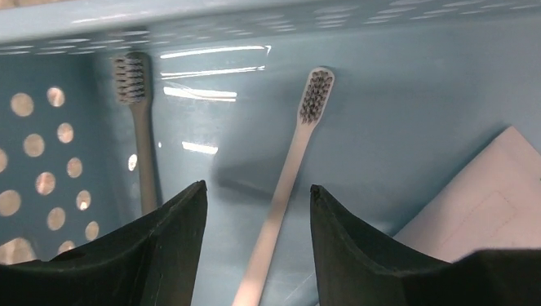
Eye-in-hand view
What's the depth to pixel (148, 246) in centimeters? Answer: 8.2 centimeters.
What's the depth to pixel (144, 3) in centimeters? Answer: 6.5 centimeters.
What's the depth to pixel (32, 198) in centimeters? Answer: 12.5 centimeters.
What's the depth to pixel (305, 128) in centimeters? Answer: 14.8 centimeters.
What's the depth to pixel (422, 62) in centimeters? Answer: 13.4 centimeters.
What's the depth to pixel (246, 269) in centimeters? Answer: 17.4 centimeters.
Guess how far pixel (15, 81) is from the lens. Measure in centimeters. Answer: 11.7 centimeters.
